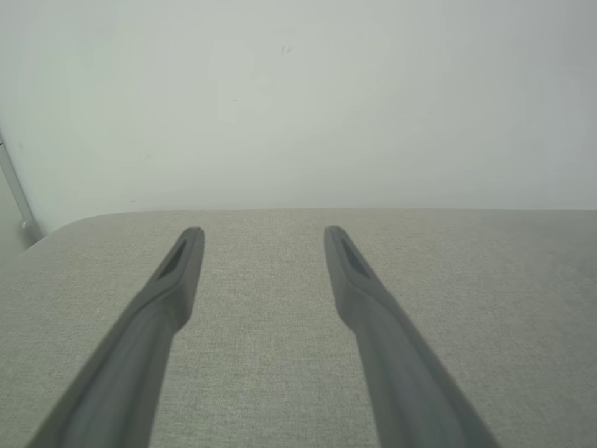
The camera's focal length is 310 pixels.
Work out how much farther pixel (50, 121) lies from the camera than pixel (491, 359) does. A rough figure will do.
0.38 metres
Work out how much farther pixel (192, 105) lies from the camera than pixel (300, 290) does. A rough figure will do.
0.30 metres
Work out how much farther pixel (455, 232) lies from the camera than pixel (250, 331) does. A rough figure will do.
0.17 metres
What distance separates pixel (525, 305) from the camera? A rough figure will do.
0.31 metres
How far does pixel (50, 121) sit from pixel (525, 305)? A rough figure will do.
0.91 metres
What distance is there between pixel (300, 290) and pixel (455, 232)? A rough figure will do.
0.26 metres
